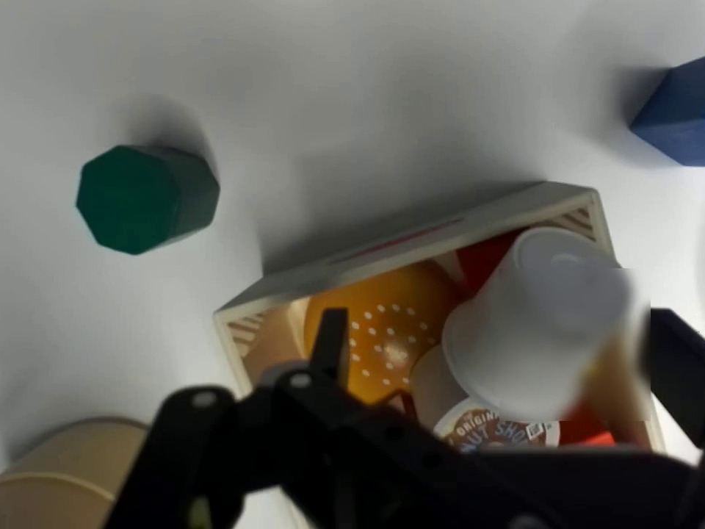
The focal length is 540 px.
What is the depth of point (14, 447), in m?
0.257
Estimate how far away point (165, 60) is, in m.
0.220
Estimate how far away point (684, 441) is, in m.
0.245
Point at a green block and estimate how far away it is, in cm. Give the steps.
Pixel: (149, 188)
Edge pixels: (128, 146), (166, 243)
Span in the image = √((166 - 128)² + (243 - 146)²) = 104 px
Real span ≈ 3.5 cm
Distance = focal length × real span / span in the image = 540 × 3.5 / 104 = 18.2 cm
